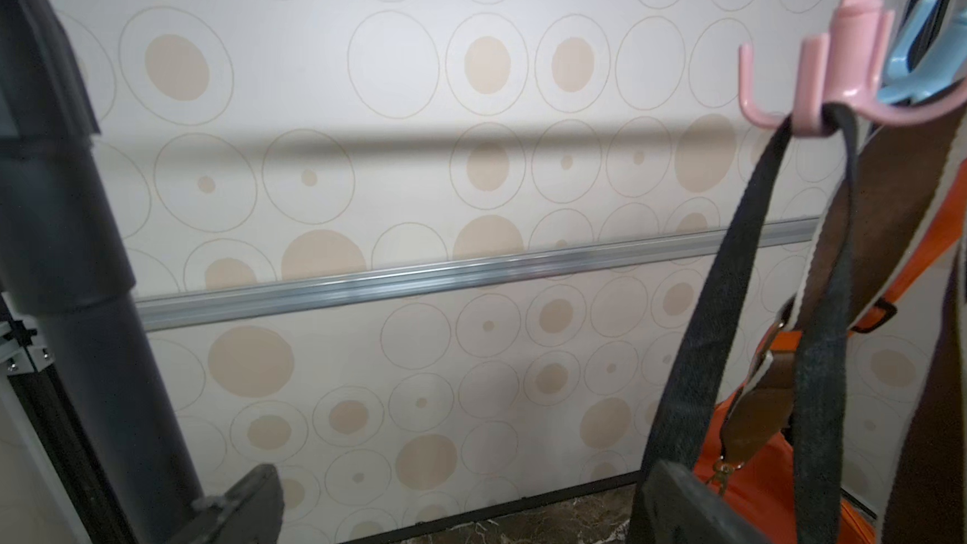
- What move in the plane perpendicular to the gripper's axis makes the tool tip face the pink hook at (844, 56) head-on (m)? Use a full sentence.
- Aligning the claw with the pink hook at (844, 56) in the tool frame takes 0.128 m right and 0.092 m up.
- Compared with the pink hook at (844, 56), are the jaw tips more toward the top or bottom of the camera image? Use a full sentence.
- The jaw tips are nearer the bottom of the camera image than the pink hook at (844, 56).
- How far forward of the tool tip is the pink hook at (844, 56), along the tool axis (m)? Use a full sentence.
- In the gripper's forward direction, the gap from the tips to the pink hook at (844, 56) measures 0.081 m.
